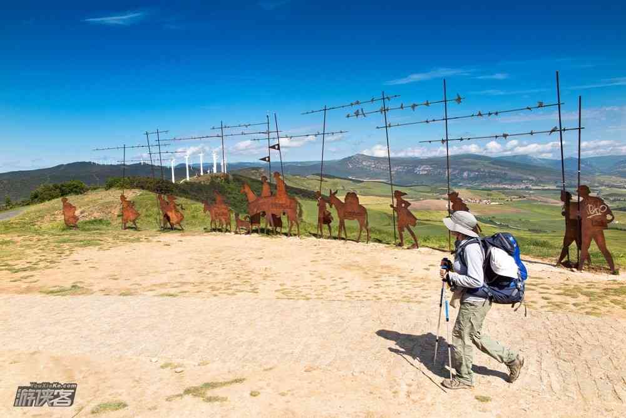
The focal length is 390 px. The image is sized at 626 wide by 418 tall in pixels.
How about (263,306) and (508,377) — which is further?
(263,306)

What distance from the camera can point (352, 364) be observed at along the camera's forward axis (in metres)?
6.11

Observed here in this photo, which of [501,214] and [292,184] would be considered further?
[292,184]

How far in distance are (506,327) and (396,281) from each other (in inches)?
166

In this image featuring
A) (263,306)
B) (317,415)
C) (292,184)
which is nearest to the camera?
(317,415)

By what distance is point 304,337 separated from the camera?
285 inches

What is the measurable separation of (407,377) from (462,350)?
0.92m

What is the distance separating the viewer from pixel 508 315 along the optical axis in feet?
26.3

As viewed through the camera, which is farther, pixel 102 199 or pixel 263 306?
pixel 102 199

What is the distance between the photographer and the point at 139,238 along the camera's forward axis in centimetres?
2034

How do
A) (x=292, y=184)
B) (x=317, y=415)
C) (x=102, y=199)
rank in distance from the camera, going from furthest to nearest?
(x=292, y=184) → (x=102, y=199) → (x=317, y=415)

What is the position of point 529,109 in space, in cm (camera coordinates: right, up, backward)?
(734, 338, -1309)

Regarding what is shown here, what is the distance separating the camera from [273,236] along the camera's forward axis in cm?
2048

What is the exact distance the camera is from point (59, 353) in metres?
6.83

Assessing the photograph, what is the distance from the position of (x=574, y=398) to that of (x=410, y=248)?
11.9 metres

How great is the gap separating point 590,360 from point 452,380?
2.36m

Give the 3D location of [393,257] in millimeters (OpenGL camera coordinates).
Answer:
(3132, -1889, -15047)

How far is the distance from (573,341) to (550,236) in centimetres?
2104

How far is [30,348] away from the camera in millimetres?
7078

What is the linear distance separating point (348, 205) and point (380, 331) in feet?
36.0

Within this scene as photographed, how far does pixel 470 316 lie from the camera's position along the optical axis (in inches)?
204

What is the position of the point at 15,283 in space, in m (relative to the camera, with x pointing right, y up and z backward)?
(-9.01, -2.27, -11.73)

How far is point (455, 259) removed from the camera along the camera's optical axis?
209 inches
